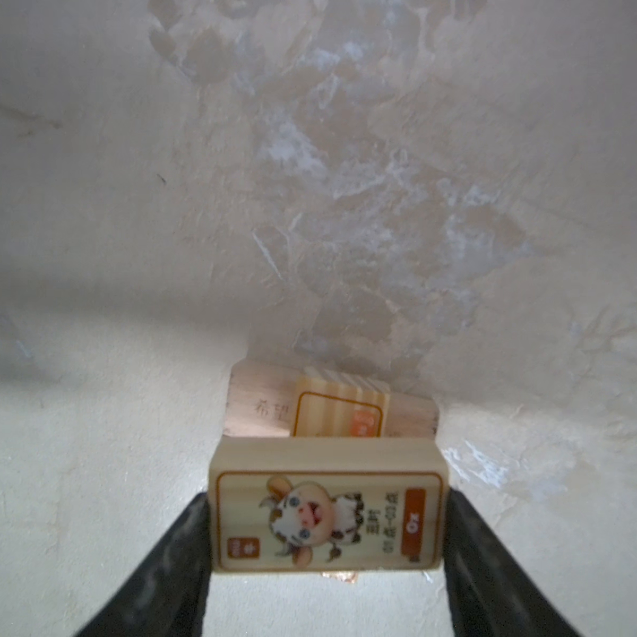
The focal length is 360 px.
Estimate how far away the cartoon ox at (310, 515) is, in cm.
8.8
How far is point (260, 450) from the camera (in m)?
0.10
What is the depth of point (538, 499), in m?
0.14
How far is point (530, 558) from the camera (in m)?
0.14
